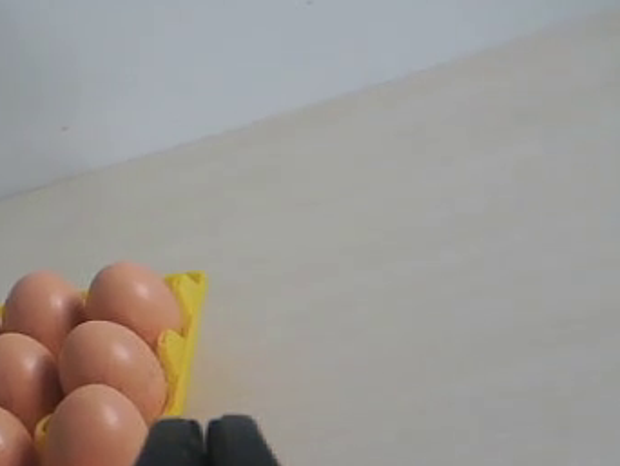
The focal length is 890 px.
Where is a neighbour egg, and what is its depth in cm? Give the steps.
Position in the image: (104, 352)
Edges: (62, 347), (165, 386)
Size in pixels = sqrt((165 - 62)**2 + (386 - 347)**2) = 110 px
Real size ~ 4.7 cm
Depth = focal length * real size / size in pixels = 890 * 4.7 / 110 = 38.0 cm
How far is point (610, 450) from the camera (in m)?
0.340
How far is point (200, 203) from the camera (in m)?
0.614
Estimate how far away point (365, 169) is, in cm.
58.4
